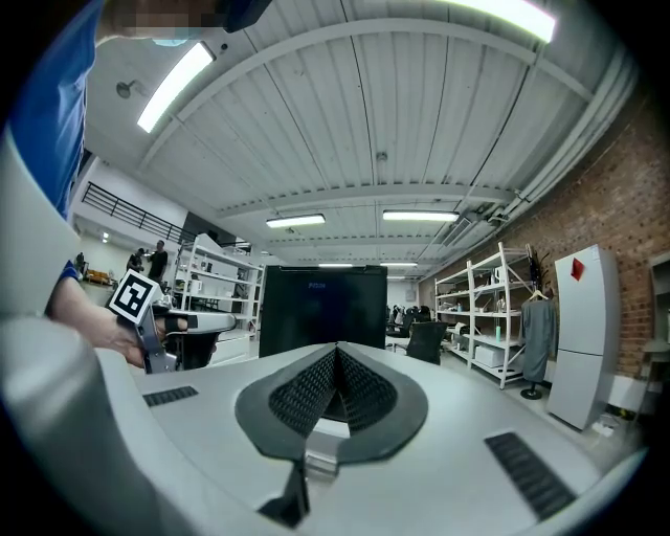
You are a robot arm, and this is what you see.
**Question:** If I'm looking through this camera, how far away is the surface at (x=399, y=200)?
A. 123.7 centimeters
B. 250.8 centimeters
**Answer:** B. 250.8 centimeters

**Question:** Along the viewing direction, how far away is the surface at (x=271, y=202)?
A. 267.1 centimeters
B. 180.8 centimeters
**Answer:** A. 267.1 centimeters

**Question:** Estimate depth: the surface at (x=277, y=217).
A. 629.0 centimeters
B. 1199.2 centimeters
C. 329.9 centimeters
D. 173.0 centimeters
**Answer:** C. 329.9 centimeters

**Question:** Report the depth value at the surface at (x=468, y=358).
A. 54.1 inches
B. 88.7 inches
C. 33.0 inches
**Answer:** B. 88.7 inches

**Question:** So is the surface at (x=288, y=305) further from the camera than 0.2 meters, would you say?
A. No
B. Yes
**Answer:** B. Yes

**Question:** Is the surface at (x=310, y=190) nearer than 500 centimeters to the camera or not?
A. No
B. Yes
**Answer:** B. Yes

